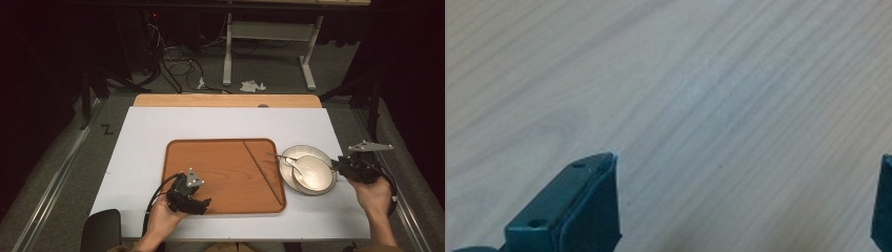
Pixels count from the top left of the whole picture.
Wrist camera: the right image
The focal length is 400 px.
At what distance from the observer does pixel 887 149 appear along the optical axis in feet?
0.424

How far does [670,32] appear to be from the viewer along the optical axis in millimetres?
156

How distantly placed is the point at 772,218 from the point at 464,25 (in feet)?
0.458

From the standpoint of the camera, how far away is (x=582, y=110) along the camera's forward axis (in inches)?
5.78

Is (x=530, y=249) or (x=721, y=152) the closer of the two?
(x=530, y=249)

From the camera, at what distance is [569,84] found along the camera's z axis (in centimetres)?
15.1

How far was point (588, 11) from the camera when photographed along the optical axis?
0.537 feet

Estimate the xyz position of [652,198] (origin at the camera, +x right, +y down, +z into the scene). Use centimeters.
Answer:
(-0.5, 2.4, 13.1)

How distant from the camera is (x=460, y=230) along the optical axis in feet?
0.439

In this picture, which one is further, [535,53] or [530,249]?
[535,53]

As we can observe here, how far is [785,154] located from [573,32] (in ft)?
0.306

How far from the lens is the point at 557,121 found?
14.6 centimetres

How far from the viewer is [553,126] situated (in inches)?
5.73

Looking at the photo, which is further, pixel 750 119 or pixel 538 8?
pixel 538 8

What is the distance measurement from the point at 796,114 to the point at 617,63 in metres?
0.069

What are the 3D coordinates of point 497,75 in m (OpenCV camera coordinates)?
(-0.064, -0.018, 0.156)
